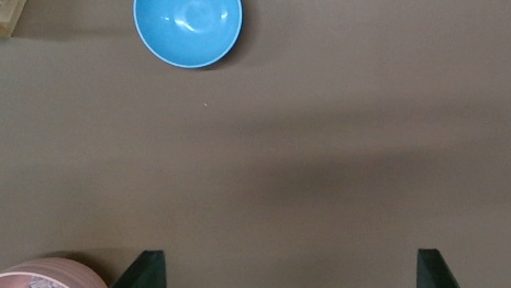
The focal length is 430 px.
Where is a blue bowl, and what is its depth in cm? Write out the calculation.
Location: (188, 14)
Endpoints: (134, 12), (241, 12)
Apparent size = 241 − 134 = 107 px
Real size ≈ 13.1 cm
Depth = focal length × real size ÷ apparent size = 430 × 13.1 ÷ 107 = 52.6 cm
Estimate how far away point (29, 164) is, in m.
0.617
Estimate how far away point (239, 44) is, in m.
0.575
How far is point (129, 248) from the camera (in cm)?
63.7
